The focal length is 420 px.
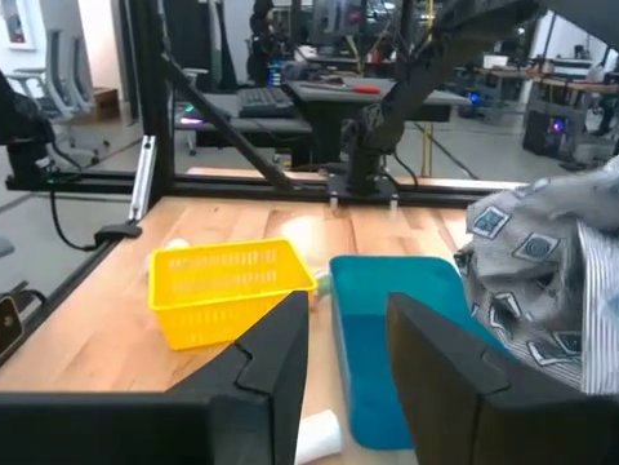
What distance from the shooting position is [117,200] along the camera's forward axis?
0.762 m

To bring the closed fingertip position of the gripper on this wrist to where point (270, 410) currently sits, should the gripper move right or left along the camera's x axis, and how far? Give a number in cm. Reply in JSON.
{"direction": "left", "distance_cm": 1.7}

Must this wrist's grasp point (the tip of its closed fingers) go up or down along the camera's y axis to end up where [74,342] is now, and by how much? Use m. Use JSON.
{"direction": "down", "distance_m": 0.085}

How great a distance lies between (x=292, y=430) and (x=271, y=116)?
44.68 inches

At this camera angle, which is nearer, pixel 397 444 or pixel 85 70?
pixel 397 444

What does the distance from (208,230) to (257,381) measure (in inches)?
23.32

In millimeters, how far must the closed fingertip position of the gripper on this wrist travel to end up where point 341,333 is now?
247

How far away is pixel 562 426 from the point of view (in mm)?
45

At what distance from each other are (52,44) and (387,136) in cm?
385.9

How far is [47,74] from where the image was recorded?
3.483 metres

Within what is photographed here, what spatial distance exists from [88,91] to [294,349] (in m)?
4.420

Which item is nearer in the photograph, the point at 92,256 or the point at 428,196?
the point at 92,256

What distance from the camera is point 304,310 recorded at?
3.65 inches

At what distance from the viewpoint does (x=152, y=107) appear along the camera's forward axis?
0.698 metres

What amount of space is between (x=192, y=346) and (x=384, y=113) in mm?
455

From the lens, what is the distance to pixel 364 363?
38.5cm

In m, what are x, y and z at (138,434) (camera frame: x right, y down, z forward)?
(-0.015, 0.017, 0.035)

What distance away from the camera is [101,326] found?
0.421 meters

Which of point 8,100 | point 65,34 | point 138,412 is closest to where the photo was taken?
point 138,412

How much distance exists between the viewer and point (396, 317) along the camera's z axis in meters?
0.100

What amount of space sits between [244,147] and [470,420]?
71.0 centimetres

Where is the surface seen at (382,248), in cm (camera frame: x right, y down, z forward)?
(10.5, 2.3, 60.3)

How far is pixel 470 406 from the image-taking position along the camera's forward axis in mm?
65

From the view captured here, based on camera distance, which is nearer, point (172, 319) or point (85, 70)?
point (172, 319)

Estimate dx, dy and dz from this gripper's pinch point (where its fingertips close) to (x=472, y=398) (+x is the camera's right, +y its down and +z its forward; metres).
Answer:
(0.013, 0.006, -0.045)

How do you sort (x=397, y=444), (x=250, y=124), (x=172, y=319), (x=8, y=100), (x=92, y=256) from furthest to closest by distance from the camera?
(x=250, y=124)
(x=8, y=100)
(x=92, y=256)
(x=172, y=319)
(x=397, y=444)

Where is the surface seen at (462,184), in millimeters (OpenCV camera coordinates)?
(309, -98, 843)
